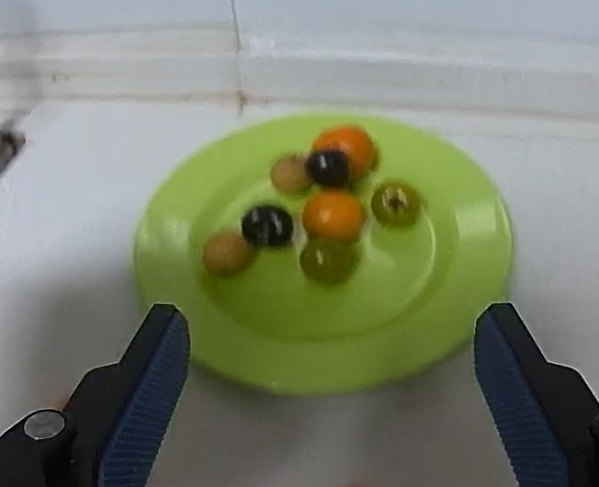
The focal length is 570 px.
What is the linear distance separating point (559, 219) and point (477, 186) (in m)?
0.061

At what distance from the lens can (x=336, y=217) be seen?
31.5 cm

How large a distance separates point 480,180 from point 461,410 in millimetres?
148

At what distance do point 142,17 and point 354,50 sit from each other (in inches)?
7.03

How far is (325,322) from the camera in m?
0.295

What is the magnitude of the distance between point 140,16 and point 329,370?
331mm

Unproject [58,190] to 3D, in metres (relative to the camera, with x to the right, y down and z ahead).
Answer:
(-0.181, -0.035, 0.398)

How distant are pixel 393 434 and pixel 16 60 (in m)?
0.461

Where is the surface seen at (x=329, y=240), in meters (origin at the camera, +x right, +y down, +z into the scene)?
(0.016, -0.002, 0.307)

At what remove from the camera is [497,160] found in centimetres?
38.0

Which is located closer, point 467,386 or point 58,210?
point 467,386

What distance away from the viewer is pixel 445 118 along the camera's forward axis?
419 mm

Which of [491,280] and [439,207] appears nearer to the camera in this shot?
[491,280]

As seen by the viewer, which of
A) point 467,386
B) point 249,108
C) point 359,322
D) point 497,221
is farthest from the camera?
point 249,108

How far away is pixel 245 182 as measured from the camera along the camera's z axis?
0.371m

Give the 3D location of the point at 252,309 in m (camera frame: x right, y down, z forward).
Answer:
(-0.026, 0.036, 0.306)

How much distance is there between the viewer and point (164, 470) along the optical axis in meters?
0.249

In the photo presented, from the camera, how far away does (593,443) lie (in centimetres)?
7.3

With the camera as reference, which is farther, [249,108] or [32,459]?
[249,108]

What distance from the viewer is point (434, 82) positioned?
41.2 centimetres

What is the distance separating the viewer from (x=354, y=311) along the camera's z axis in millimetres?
298

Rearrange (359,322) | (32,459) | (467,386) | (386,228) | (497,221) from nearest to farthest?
(32,459), (467,386), (359,322), (497,221), (386,228)

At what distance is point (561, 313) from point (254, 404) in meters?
0.170
